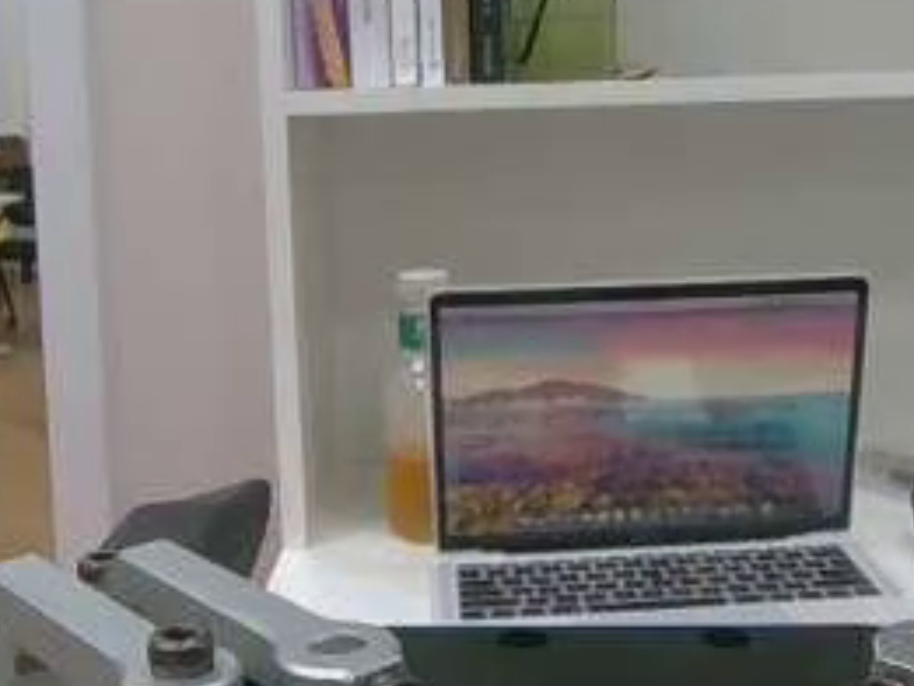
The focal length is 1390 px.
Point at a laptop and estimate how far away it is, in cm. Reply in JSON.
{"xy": [649, 446], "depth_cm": 95.3}
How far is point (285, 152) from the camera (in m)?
1.001
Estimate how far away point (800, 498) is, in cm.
97.6
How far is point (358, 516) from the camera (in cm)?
109.3
